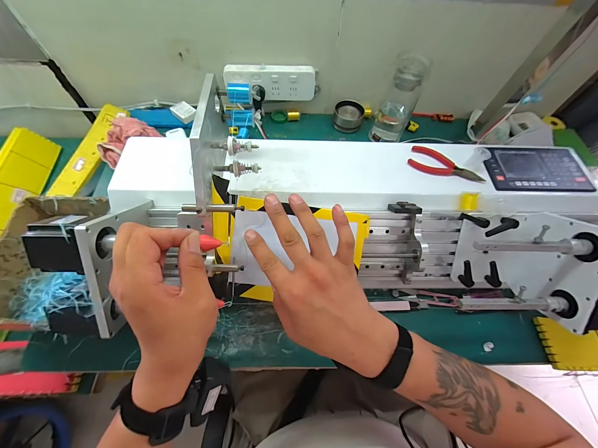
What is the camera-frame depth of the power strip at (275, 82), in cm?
59.2
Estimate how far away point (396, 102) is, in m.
0.528
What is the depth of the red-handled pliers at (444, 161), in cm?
43.3
